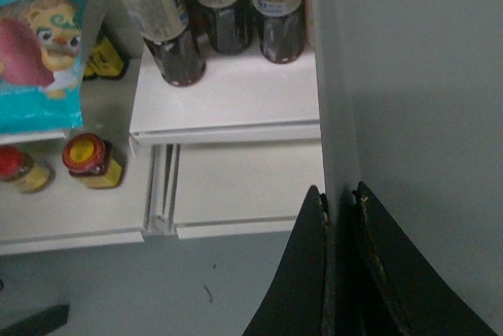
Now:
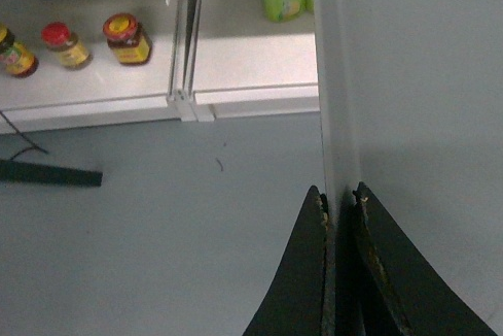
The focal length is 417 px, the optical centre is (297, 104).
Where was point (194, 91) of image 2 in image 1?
[176, 224]
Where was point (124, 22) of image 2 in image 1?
[89, 147]
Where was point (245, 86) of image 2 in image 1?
[237, 217]
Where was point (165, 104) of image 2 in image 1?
[140, 239]
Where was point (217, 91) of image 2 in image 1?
[202, 225]
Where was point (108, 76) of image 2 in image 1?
[73, 201]
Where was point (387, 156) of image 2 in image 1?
moved
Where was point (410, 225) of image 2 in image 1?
moved
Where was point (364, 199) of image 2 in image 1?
on the gripper
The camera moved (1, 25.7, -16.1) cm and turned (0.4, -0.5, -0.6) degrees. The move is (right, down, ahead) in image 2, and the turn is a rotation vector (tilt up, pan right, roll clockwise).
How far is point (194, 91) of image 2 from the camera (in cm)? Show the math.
Match in image 1: (176, 224)
Lens distortion: small
Corrected for the turn = (176, 224) rotated by (-0.4, 0.5, 0.6) degrees = (178, 226)
Disparity in y = 226 - 91 = 135 px
Pixels from centre = 226 - 104 = 122 px
Depth = (focal length * move down - pixels from centre * move ahead) / disparity = (417 * 25.7 - 122 * (-16.1)) / 135 = (10716.9 - (-1964.2)) / 135 = 12681.1 / 135 = 93.9 cm
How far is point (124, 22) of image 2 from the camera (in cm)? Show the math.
Match in image 1: (89, 147)
Lens distortion: small
Corrected for the turn = (89, 147) rotated by (-0.4, 0.5, 0.6) degrees = (93, 148)
Disparity in y = 148 - 22 = 126 px
Pixels from centre = 148 - 104 = 44 px
Depth = (focal length * move down - pixels from centre * move ahead) / disparity = (417 * 25.7 - 44 * (-16.1)) / 126 = (10716.9 - (-708.4)) / 126 = 11425.3 / 126 = 90.7 cm
